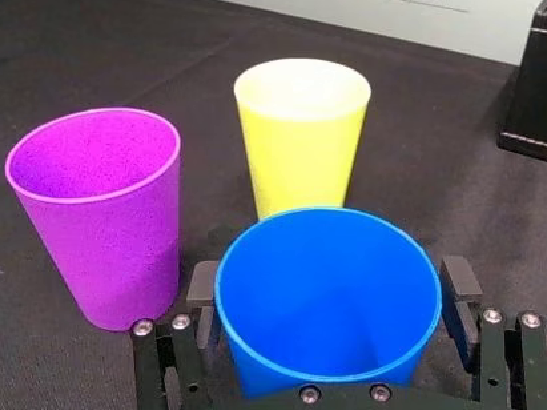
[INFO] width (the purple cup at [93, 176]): 5.5 cm
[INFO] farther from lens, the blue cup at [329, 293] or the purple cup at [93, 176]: The purple cup
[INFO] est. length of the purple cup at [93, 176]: 9.2 cm
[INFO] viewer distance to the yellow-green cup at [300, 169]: 24.0 cm
